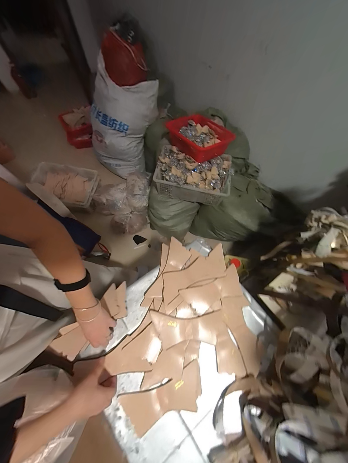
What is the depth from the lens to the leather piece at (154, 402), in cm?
43.2
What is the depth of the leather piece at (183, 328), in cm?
49.5
